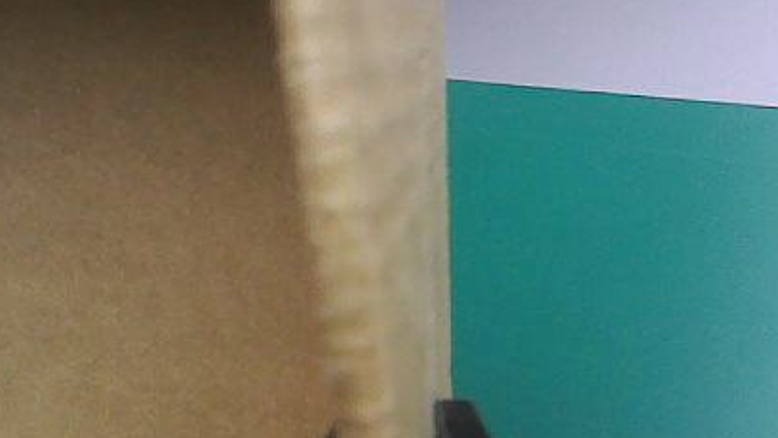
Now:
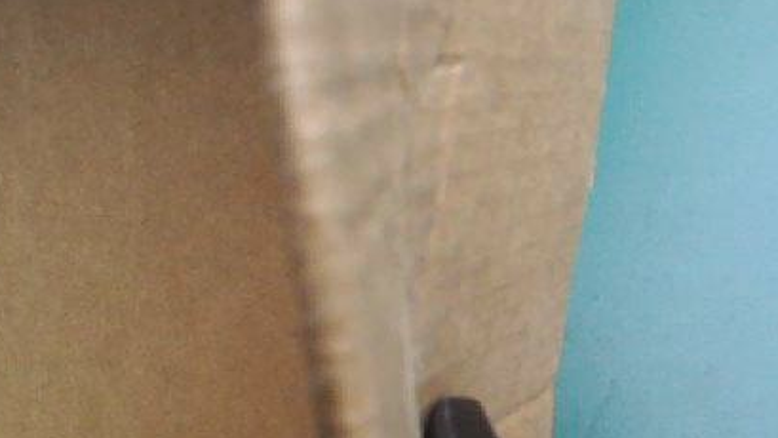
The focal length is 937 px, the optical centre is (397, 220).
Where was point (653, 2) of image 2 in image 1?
out of view
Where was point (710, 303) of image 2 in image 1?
out of view
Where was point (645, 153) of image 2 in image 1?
out of view
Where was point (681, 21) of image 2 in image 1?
out of view
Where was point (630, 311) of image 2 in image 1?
out of view
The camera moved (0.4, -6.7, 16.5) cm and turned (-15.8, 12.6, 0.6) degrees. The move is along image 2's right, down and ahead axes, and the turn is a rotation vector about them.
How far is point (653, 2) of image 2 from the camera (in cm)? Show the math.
In image 1: out of view, so can't triangulate
Depth ≈ 47.8 cm
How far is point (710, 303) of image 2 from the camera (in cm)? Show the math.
In image 1: out of view, so can't triangulate
Depth ≈ 40.7 cm
